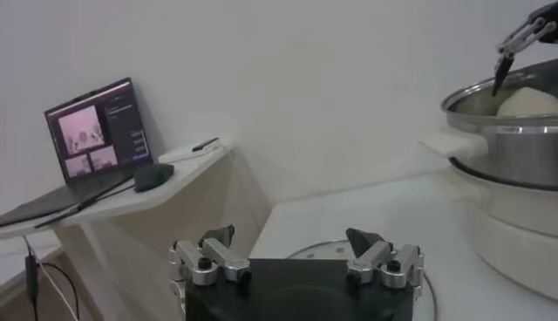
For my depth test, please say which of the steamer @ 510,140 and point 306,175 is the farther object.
point 306,175
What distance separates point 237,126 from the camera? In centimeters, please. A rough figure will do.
78 cm
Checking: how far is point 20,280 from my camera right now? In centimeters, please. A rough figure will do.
97 cm
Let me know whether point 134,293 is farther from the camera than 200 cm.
no
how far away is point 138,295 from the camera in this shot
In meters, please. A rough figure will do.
1.08 m
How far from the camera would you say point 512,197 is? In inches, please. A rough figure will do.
12 in
